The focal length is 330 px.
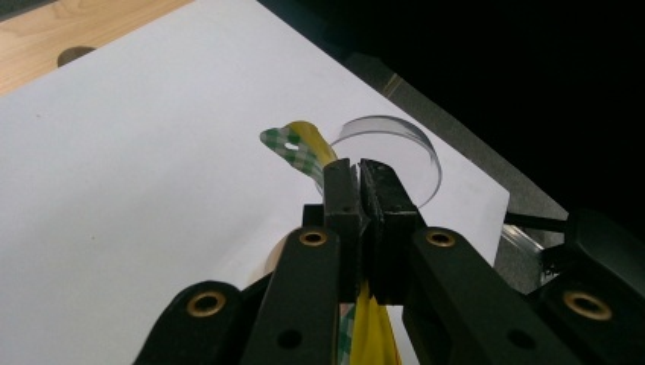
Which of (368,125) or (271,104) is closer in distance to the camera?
(368,125)

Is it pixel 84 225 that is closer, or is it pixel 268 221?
pixel 84 225

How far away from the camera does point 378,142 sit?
0.187 m

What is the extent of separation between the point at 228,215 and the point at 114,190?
9.9cm

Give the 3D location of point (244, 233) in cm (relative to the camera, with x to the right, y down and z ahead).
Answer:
(-7.4, 4.8, 31.1)

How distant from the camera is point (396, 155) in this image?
0.192 m

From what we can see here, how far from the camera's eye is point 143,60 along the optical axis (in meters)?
0.355

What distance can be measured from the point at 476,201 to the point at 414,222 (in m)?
0.408

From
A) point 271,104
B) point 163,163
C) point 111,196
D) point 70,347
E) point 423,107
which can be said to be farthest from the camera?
point 423,107

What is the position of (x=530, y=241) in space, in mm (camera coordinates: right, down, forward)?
(889, 250, 1405)

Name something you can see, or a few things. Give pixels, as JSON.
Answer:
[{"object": "clear cup", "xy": [394, 149]}]

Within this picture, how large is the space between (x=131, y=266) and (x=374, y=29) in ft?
3.369

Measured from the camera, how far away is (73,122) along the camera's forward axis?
0.298 m

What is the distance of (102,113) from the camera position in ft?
1.023

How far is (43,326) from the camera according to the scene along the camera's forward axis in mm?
229

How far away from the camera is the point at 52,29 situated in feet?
1.163

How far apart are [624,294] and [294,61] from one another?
19.12 inches

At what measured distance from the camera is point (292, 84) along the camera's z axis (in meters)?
0.419
